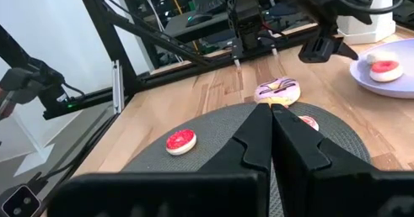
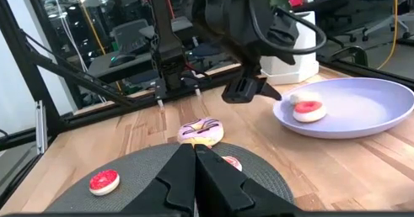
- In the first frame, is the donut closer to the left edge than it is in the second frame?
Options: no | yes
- no
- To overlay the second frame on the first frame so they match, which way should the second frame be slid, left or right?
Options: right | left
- right
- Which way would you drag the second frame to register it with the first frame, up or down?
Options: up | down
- up
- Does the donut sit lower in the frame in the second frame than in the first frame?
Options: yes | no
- yes
